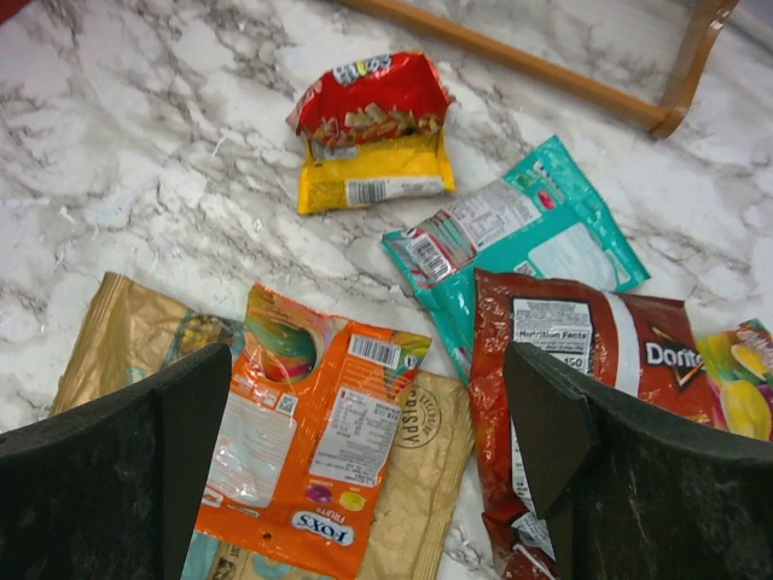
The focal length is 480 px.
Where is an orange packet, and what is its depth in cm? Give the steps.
Position in the image: (320, 383)
Opposite edges: (265, 555), (340, 316)
Span in pixels = √((340 − 265)² + (555 − 316)²) = 250 px
Actual span ≈ 16.7 cm
Distance from the camera = focal length × actual span ÷ span in pixels = 480 × 16.7 ÷ 250 = 32.1 cm
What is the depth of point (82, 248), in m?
0.377
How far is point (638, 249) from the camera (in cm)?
38.7
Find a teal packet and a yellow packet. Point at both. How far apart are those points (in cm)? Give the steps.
Teal packet: pixel (538, 222), depth ≈ 35.6 cm
Yellow packet: pixel (353, 175), depth ≈ 36.6 cm
Offset across the image ≈ 14.4 cm
Depth offset = 36.6 − 35.6 = 1.0 cm
Distance = √(offset across the image² + depth offset²) = √(14.4² + 1.0²) = 14.4 cm
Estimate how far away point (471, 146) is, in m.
0.404
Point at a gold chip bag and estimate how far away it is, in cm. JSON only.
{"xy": [138, 331], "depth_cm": 32.9}
